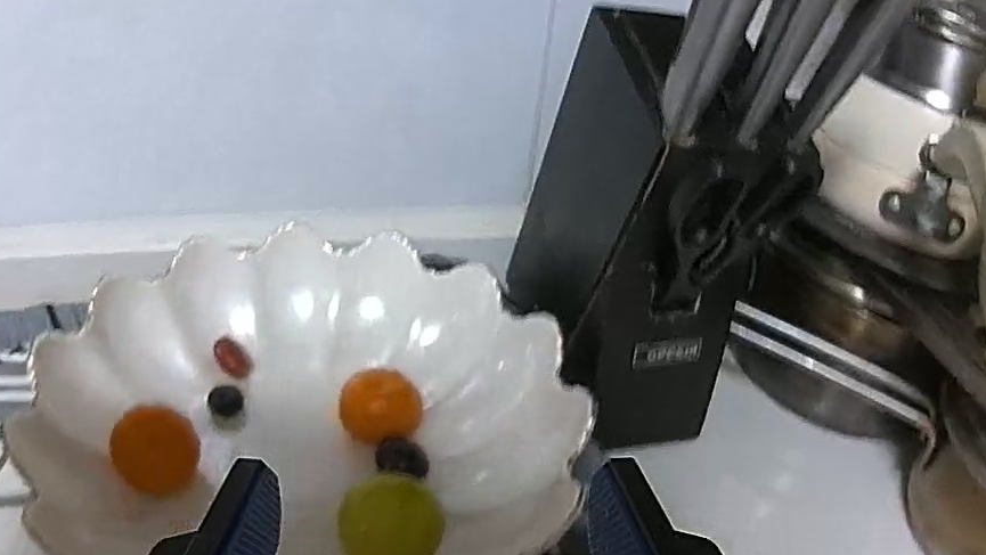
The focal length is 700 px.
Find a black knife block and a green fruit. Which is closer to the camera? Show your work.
Black knife block: at (592, 252), depth ≈ 34.3 cm
Green fruit: at (389, 520), depth ≈ 28.5 cm
Comparison: 28.5 < 34.3
Closer: green fruit
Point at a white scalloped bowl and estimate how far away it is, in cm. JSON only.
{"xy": [319, 313], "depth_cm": 42.9}
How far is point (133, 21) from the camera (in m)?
0.382
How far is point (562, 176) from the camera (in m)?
0.382
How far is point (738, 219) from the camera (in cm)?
29.2
